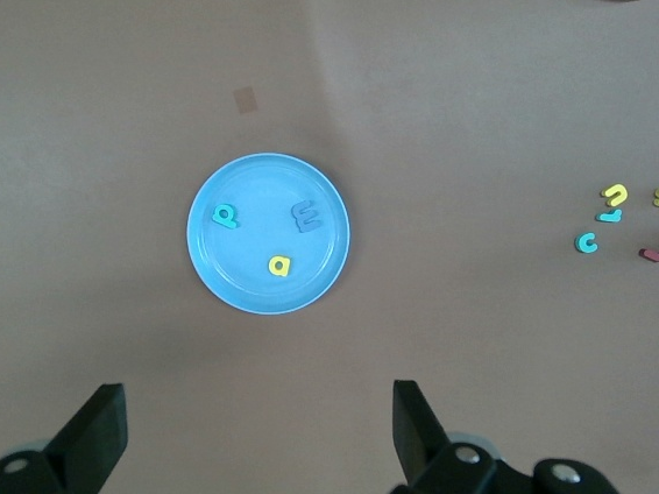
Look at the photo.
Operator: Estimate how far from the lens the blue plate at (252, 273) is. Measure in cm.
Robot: about 57.3 cm
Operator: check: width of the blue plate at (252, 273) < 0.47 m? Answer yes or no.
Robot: yes
